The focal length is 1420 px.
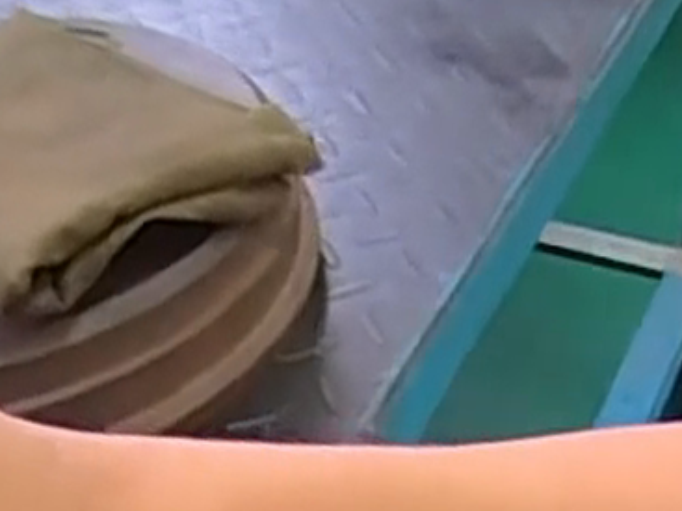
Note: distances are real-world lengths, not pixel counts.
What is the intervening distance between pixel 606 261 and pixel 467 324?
32.89 inches

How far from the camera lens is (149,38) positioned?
61.1 centimetres

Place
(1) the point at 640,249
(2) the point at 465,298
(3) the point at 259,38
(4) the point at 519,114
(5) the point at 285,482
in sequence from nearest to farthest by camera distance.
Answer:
1. (5) the point at 285,482
2. (2) the point at 465,298
3. (4) the point at 519,114
4. (3) the point at 259,38
5. (1) the point at 640,249

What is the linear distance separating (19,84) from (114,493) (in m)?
0.28

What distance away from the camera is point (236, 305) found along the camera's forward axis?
0.50 meters

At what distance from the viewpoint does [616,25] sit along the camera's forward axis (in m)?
0.75

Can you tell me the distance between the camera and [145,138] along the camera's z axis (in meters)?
0.47

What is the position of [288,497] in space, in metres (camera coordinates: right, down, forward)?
(-0.011, 0.050, 0.293)

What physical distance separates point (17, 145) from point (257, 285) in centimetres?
9.6

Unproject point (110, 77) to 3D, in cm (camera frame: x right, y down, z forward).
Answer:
(-8.5, -6.6, 52.3)

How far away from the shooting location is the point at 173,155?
46.8 cm

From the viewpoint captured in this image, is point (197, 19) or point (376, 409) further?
point (197, 19)

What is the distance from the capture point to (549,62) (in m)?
0.71

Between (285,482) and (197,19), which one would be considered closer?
(285,482)

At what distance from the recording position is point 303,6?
2.530ft

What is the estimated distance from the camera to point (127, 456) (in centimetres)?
28.6

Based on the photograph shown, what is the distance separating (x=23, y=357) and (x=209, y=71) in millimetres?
196

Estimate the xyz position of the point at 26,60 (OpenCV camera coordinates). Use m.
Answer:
(-0.117, -0.073, 0.529)

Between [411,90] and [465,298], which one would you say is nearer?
[465,298]

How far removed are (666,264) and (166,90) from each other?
0.91m

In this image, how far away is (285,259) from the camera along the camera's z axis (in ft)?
1.72

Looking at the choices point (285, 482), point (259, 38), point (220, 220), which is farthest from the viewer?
point (259, 38)

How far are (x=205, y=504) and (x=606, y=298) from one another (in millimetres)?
1139
